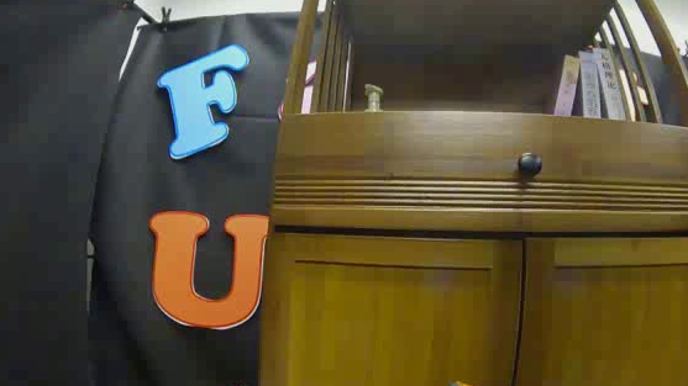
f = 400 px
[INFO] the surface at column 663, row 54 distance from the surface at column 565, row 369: 53 cm
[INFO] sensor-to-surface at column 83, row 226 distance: 70 cm
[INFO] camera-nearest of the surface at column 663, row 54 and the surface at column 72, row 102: The surface at column 663, row 54
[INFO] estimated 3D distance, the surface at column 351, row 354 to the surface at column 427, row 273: 12 cm
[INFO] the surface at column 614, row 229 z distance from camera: 33 cm
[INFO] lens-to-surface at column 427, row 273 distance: 36 cm
